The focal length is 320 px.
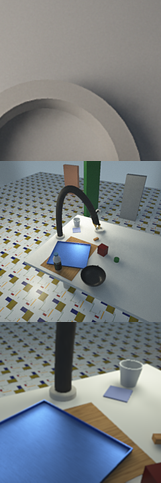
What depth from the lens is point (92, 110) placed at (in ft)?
0.615

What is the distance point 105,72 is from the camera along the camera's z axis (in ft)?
0.729

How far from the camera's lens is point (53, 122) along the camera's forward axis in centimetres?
20.6

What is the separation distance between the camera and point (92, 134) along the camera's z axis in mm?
208

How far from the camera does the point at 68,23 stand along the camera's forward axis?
0.756 feet
